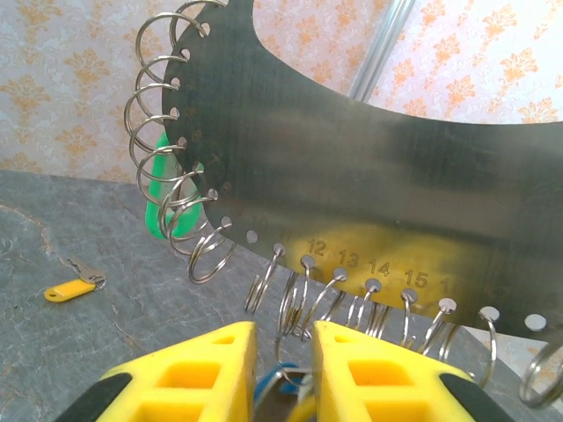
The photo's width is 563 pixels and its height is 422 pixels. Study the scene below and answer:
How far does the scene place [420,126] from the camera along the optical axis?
3.39 inches

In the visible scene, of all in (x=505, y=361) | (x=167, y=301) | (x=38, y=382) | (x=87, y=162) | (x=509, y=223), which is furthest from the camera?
(x=87, y=162)

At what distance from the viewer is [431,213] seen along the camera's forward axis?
0.287 ft

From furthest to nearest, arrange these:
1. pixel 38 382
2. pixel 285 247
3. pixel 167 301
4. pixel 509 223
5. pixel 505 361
pixel 505 361 → pixel 167 301 → pixel 38 382 → pixel 285 247 → pixel 509 223

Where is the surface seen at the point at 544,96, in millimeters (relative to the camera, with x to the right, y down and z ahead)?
(404, -175, 532)

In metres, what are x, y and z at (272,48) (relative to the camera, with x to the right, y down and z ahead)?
(-0.025, -0.308, 0.661)

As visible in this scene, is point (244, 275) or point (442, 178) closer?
point (442, 178)

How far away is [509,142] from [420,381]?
0.06 metres

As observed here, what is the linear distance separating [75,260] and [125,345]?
0.428ft

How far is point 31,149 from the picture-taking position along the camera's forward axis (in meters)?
0.55

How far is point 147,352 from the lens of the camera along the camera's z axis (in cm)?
31.7

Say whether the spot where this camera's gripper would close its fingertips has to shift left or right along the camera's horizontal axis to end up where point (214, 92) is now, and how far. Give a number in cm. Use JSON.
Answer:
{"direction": "left", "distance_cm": 2.2}

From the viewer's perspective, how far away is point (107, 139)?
0.60 metres

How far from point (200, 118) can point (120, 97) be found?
554 millimetres

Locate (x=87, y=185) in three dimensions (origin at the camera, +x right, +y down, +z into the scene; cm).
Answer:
(-30.8, -3.6, 53.3)

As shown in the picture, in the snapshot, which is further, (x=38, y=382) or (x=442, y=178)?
(x=38, y=382)

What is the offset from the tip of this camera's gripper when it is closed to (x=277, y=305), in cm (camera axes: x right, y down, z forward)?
(-1.0, 9.2, 35.6)

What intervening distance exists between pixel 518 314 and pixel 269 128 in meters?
0.08

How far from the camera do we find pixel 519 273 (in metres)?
0.08

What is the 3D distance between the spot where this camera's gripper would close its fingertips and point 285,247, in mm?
26

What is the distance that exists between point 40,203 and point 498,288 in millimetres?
526

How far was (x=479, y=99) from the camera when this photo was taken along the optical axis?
1.994ft

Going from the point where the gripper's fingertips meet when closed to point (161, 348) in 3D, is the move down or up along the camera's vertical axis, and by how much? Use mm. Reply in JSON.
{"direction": "down", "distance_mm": 99}

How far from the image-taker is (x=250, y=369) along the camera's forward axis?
0.264 feet

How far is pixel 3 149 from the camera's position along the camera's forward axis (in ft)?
1.74

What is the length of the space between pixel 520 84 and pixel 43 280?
2.366 ft

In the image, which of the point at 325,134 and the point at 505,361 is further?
the point at 505,361
